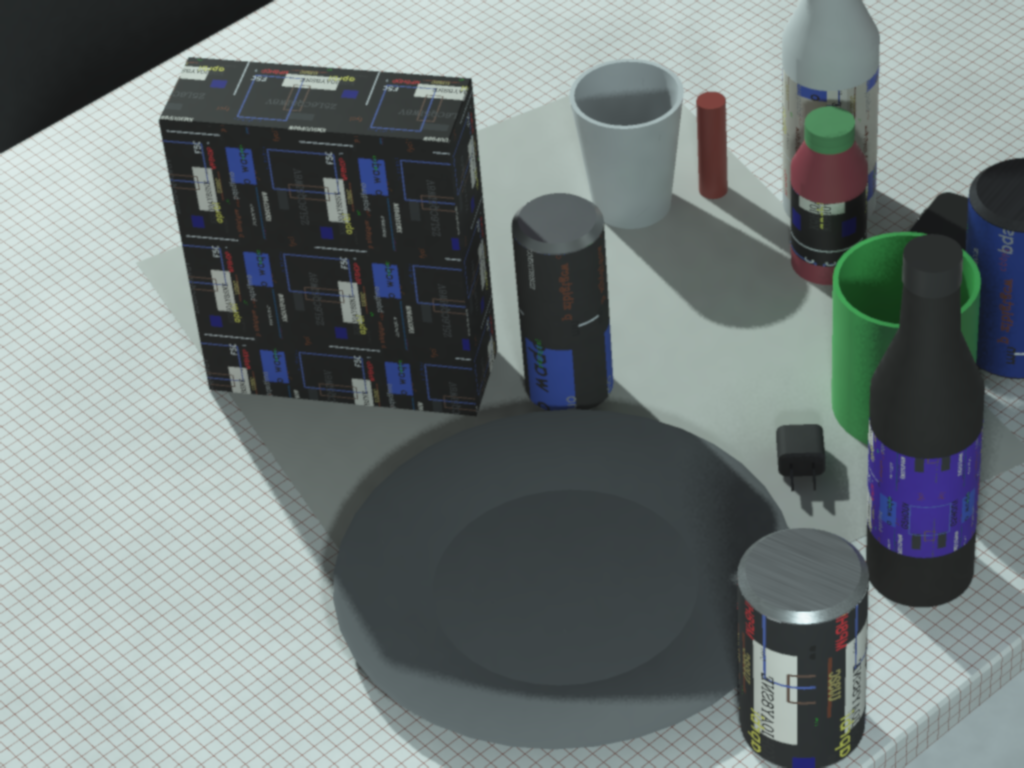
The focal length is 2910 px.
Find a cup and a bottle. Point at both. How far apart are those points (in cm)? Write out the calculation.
Cup: pixel (628, 138), depth ~ 179.2 cm
Bottle: pixel (827, 194), depth ~ 175.3 cm
Offset across the image ~ 12.4 cm
Depth offset = 179.2 - 175.3 = 3.9 cm
Distance = sqrt(offset across the image**2 + depth offset**2) = sqrt(12.4**2 + 3.9**2) = 13.0 cm
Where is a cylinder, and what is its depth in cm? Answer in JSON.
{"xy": [712, 144], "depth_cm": 183.9}
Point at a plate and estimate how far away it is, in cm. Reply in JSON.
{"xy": [553, 578], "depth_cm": 163.1}
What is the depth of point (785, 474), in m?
1.679
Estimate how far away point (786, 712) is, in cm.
149.0
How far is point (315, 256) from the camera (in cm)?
167.4
